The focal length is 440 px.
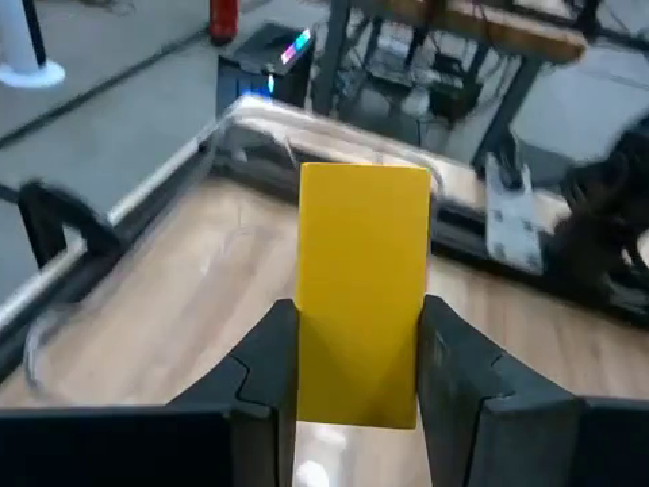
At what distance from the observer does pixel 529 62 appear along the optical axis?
4.192 feet

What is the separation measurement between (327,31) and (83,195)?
41.91 inches

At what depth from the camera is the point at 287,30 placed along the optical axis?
5.804ft

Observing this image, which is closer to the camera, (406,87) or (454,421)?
(454,421)

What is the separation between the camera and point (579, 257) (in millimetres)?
390

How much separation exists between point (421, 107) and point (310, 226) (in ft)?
8.106

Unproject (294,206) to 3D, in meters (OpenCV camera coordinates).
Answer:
(-0.030, -0.036, 0.429)

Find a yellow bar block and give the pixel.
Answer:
(364, 290)

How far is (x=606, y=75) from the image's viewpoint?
145.84 inches

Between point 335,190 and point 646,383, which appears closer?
point 335,190

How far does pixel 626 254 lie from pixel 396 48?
2.487 m

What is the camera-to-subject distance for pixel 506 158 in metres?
0.524

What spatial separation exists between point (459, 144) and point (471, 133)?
0.582 ft

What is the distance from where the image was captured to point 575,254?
0.391 m

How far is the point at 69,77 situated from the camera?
2187mm

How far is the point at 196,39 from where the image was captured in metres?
2.838

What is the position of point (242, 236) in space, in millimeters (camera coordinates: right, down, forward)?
(-72, -6, 385)

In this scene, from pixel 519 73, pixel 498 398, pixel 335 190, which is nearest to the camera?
pixel 498 398
